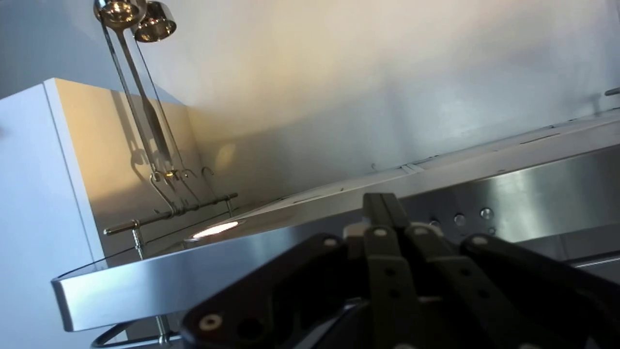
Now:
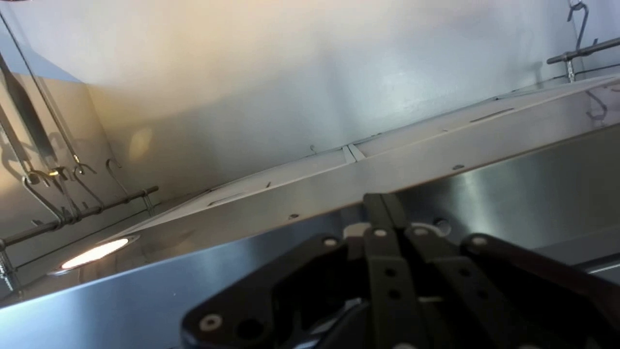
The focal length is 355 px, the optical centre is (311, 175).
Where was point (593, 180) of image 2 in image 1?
[605, 183]
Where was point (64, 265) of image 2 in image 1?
[194, 236]
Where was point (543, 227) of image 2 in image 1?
[566, 217]
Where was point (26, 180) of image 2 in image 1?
[152, 177]
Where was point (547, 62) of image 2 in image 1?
[605, 94]
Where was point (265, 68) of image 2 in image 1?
[334, 95]
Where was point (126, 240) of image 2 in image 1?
[236, 223]
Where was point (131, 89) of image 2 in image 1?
[221, 111]
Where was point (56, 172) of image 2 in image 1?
[171, 174]
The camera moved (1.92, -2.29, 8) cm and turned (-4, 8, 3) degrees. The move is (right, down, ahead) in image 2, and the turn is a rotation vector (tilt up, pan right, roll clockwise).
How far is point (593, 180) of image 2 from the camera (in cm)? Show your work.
In image 1: (605, 183)
Lens distortion: small
Corrected for the turn = (605, 183) rotated by (4, -8, -3) degrees = (530, 146)
Parallax in x = 530 - 593 = -63 px
Pixels from centre = 530 - 311 = 219 px
Depth = (focal length * move right - pixels from centre * move ahead) / parallax = (355 * 1.92 - 219 * 8) / (-63) = (681.6 - 1752) / (-63) = -1070.4 / (-63) = 17.0 cm
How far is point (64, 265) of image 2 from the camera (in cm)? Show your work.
In image 1: (194, 236)
Lens distortion: small
Corrected for the turn = (194, 236) rotated by (4, -8, -3) degrees = (141, 221)
Parallax in x = 141 - 64 = 77 px
Pixels from centre = 141 - 311 = -170 px
Depth = (focal length * move right - pixels from centre * move ahead) / parallax = (355 * 1.92 - (-170) * 8) / 77 = (681.6 - (-1360)) / 77 = 2041.6 / 77 = 26.5 cm
